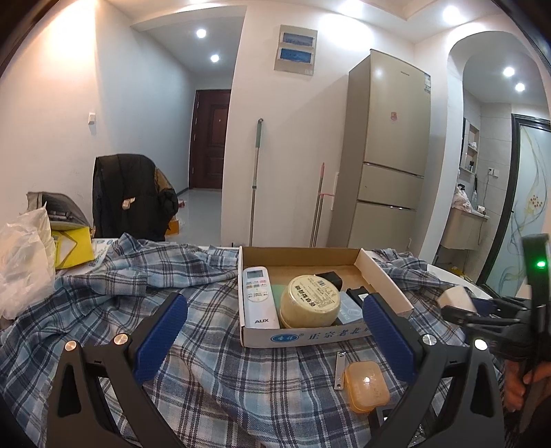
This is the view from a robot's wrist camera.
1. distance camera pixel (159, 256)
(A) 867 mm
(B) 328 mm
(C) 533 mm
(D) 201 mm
B
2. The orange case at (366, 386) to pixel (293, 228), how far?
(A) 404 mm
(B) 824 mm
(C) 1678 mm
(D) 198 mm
C
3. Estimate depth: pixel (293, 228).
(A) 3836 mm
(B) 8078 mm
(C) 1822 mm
C
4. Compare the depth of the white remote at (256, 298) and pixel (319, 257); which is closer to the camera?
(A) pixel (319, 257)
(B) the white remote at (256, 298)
B
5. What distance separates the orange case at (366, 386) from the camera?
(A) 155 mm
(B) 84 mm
A
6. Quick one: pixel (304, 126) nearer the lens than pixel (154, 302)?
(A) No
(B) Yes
A
